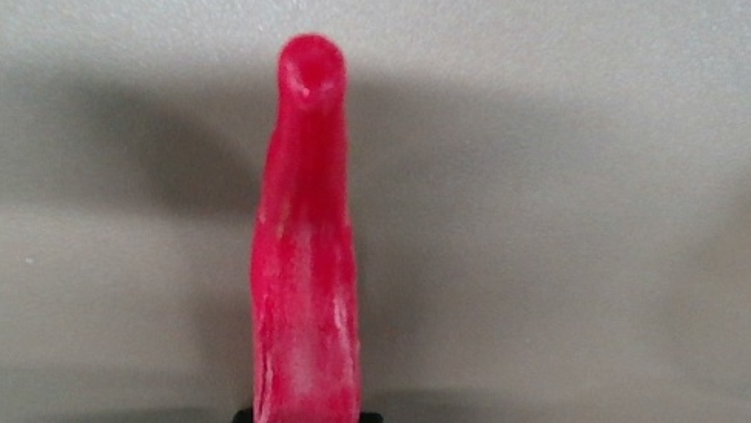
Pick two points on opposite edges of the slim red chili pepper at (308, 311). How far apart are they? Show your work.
Actual size ≈ 2.3 cm
Opposite edges: (253, 311), (355, 311)
Size in pixels = 355 - 253 = 102 px
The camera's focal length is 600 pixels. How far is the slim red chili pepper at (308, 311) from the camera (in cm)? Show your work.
Depth = focal length × actual size / size in pixels = 600 × 2.3 / 102 = 13.5 cm
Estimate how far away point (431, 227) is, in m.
0.144
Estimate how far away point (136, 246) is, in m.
0.136
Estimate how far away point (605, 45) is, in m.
0.136
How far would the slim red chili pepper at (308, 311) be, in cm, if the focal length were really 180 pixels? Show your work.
Depth = focal length × actual size / size in pixels = 180 × 2.3 / 102 = 4.1 cm
